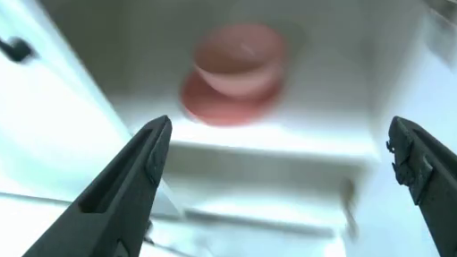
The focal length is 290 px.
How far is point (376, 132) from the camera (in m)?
0.404
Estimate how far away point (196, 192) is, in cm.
69.6
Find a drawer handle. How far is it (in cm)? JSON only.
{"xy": [16, 50], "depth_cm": 29.3}
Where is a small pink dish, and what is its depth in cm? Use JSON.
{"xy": [241, 53], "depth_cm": 49.9}
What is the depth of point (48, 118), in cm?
40.0
